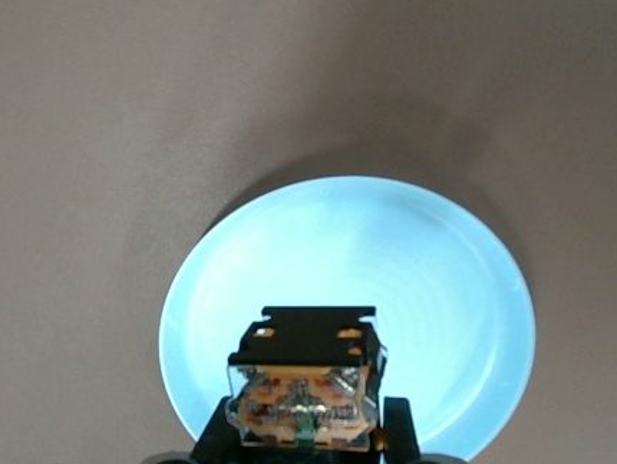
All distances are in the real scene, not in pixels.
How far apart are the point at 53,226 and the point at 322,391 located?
0.196 meters

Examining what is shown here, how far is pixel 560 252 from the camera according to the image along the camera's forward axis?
0.271 metres

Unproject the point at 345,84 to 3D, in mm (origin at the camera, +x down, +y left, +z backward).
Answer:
(-65, -16, -246)

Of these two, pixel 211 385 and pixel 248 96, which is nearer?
pixel 248 96

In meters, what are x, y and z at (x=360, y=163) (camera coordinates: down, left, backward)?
(-0.032, -0.025, -0.258)

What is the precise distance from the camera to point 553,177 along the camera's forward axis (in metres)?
0.258

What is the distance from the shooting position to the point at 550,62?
0.788 feet

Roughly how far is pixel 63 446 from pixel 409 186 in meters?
0.240

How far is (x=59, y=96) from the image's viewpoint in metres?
0.251

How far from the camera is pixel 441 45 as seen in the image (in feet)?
0.785

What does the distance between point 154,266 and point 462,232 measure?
0.150 metres

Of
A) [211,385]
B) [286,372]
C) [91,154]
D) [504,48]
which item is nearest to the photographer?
[286,372]

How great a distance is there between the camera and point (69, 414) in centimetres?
31.0

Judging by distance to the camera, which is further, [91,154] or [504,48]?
[91,154]

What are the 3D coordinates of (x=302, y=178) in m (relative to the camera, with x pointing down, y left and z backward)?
(-0.025, 0.003, -0.262)

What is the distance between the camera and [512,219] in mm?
265

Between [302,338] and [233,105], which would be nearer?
[302,338]

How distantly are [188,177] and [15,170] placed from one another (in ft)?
0.259

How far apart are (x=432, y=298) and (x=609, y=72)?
0.132m

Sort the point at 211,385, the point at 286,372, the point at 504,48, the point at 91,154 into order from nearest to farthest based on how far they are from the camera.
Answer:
the point at 286,372
the point at 504,48
the point at 91,154
the point at 211,385

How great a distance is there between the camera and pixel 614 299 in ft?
0.916

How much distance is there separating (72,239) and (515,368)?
0.229 meters

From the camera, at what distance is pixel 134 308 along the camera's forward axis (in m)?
0.287
